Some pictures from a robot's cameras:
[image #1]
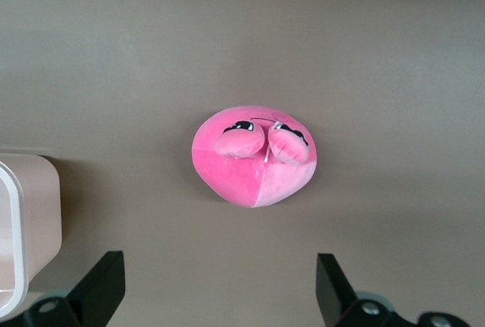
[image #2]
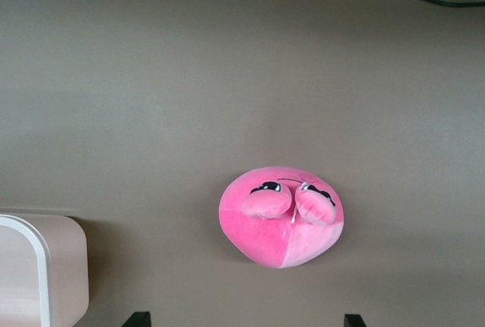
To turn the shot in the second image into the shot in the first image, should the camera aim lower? yes
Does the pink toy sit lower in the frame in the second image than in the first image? yes
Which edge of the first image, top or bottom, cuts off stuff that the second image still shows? top
